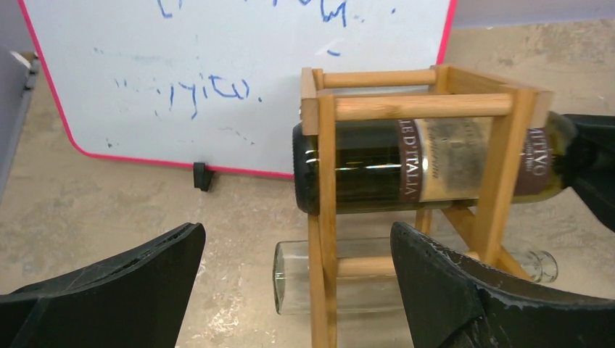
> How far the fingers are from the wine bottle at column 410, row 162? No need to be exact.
10 centimetres
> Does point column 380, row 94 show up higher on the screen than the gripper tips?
yes
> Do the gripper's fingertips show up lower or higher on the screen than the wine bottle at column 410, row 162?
lower
